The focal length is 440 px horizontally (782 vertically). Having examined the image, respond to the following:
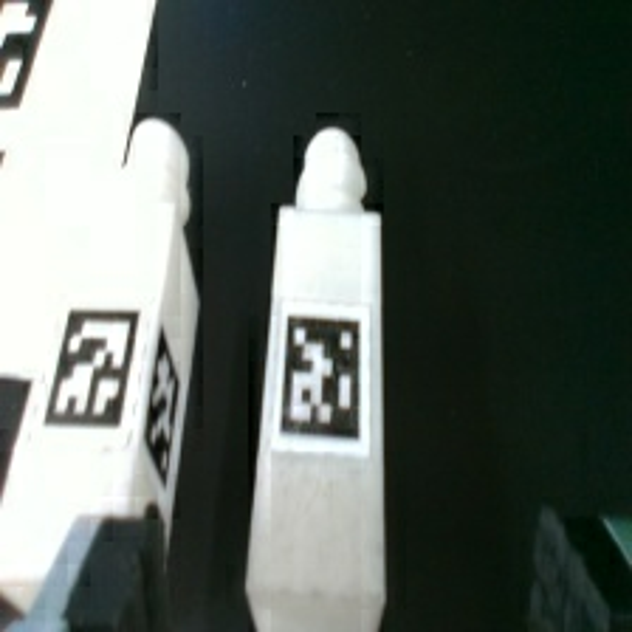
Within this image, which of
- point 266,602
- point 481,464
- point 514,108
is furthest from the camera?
point 514,108

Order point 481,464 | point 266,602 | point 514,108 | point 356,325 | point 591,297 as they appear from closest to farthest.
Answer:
point 266,602
point 356,325
point 481,464
point 591,297
point 514,108

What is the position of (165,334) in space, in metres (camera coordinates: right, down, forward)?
(-0.043, 0.004, 0.125)

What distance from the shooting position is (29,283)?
15.7cm

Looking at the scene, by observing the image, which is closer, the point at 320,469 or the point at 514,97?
the point at 320,469

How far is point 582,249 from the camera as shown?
0.164 metres

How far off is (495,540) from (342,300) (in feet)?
0.197

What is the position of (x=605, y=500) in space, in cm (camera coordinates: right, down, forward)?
(8.5, 3.2, 13.3)

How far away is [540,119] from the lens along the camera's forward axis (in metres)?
0.186

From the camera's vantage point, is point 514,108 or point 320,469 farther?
point 514,108

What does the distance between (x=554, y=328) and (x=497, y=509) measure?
45mm

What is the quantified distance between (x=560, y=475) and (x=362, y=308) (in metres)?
0.070

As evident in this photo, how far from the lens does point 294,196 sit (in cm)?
17.3

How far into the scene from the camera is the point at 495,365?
0.487ft

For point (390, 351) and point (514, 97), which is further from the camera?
point (514, 97)

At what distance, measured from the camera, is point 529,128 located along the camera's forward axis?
7.28 inches

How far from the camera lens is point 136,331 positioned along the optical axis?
4.62 inches

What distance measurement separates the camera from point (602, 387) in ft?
0.478

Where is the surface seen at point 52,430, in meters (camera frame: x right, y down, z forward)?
(-0.064, 0.016, 0.107)

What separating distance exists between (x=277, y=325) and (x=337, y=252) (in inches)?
0.83

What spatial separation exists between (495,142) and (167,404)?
0.452 feet

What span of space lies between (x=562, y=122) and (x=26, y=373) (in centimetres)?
20.8

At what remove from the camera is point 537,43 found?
20.3 centimetres
